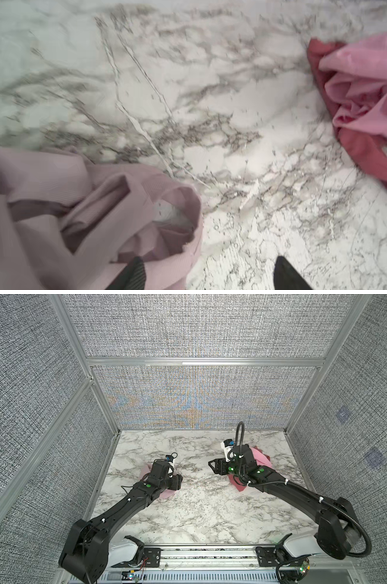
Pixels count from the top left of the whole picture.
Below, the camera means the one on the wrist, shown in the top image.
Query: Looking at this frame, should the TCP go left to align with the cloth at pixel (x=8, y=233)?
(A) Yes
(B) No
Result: A
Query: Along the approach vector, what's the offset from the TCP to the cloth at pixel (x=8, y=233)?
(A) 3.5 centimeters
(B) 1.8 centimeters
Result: A
